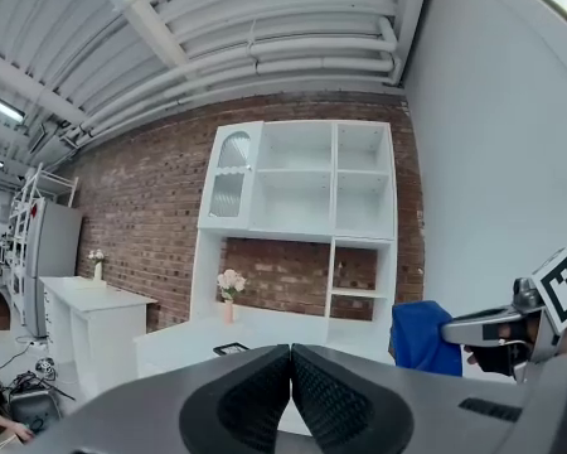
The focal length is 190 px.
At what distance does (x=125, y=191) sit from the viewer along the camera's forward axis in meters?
1.641

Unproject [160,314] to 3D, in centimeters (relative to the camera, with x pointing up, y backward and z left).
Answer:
(-67.3, -126.9, 98.5)

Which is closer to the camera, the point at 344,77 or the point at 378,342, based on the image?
the point at 378,342

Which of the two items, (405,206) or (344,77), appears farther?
(344,77)

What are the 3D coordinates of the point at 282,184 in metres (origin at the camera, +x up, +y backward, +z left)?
(0.252, -1.129, 0.004)

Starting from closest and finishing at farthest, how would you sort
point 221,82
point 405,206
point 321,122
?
point 321,122 → point 405,206 → point 221,82

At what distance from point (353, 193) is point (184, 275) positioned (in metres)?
1.291

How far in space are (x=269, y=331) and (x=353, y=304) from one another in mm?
519

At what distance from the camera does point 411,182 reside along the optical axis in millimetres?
1135

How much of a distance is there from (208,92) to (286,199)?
1293 mm

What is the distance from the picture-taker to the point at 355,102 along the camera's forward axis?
1353 millimetres

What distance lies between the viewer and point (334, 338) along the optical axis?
0.799 metres

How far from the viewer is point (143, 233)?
4.807ft

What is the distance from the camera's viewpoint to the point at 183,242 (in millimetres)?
1355

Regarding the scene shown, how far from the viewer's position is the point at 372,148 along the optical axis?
1102mm

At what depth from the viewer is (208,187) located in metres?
1.028

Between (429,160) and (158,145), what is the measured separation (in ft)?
7.529

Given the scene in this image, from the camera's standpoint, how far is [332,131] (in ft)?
3.235

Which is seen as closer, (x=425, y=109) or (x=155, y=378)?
(x=155, y=378)

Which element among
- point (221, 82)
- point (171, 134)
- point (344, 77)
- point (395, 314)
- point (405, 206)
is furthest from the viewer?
point (171, 134)

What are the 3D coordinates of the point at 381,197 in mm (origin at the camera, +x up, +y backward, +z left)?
(170, -975, -530)

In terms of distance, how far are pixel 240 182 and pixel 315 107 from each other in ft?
3.124

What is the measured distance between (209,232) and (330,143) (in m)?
0.908
